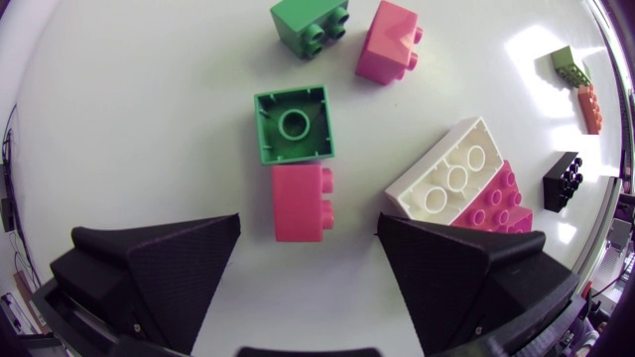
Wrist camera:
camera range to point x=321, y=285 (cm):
11.9
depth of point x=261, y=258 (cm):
12.0
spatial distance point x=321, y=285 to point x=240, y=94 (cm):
11.8
